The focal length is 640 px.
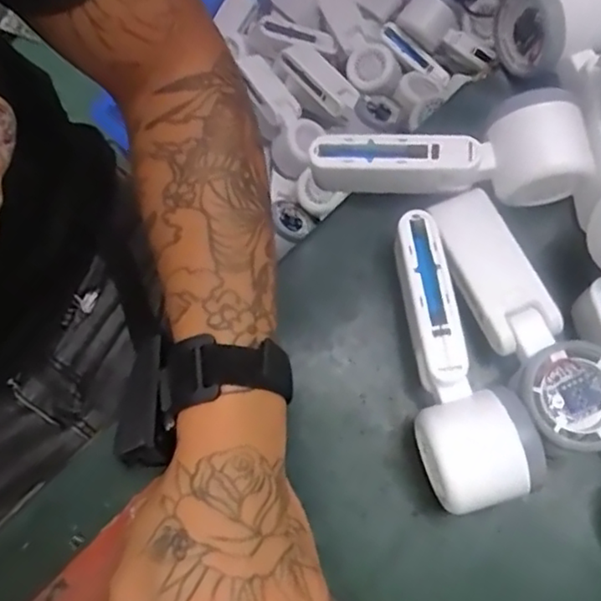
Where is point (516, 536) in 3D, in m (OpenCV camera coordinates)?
(0.125, 0.136, 0.369)

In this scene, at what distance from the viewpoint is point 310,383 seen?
1.279 ft

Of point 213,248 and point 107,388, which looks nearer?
point 213,248

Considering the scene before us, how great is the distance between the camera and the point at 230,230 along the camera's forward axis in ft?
1.148

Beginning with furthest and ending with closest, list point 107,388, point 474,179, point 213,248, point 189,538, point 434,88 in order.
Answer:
point 434,88 → point 107,388 → point 474,179 → point 213,248 → point 189,538

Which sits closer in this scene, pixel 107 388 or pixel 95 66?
pixel 95 66

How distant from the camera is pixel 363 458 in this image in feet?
1.237

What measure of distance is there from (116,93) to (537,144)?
0.252 metres

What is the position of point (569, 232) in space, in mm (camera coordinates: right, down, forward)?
(175, -44, 415)

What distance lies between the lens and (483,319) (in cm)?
37.1

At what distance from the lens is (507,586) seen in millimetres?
361

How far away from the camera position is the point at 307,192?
0.718m

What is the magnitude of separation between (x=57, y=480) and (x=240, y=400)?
14.7 centimetres

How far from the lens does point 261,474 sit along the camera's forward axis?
1.023 ft

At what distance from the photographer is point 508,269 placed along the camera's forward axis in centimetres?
37.9

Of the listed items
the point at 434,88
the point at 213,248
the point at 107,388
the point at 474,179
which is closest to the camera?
the point at 213,248

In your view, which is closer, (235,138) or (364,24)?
(235,138)

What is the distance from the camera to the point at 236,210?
356mm

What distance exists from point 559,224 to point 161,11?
276 mm

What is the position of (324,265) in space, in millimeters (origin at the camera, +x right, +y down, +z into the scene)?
(16, -23, 418)

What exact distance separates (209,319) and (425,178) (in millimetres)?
164

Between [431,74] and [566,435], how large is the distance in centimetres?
52.7

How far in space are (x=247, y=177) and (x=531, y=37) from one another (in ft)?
0.671
